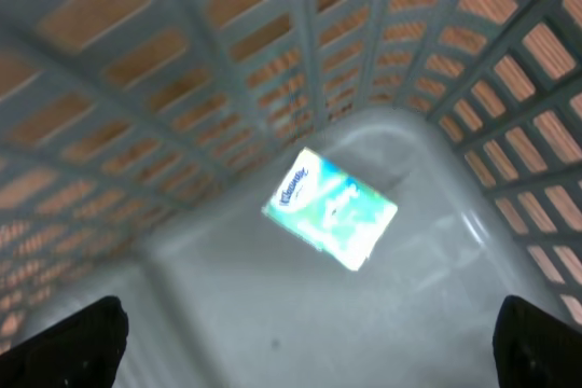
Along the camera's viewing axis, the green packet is 22.7cm out.
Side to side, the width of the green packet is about 5.0cm.
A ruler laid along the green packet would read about 7.2cm.
